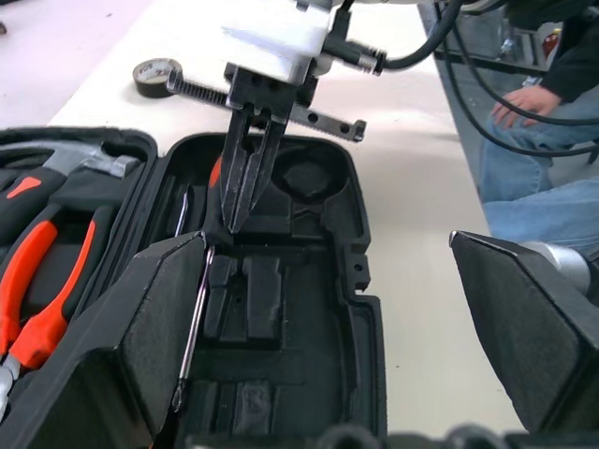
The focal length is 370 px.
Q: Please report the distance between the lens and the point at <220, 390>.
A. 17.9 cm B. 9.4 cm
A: A
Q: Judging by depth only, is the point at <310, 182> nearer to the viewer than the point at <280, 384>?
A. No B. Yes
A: A
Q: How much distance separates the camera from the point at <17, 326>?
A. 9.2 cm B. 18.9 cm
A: B
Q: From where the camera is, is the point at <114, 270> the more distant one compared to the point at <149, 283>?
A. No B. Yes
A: B
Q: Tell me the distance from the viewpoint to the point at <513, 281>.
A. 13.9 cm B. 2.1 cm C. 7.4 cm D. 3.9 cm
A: C
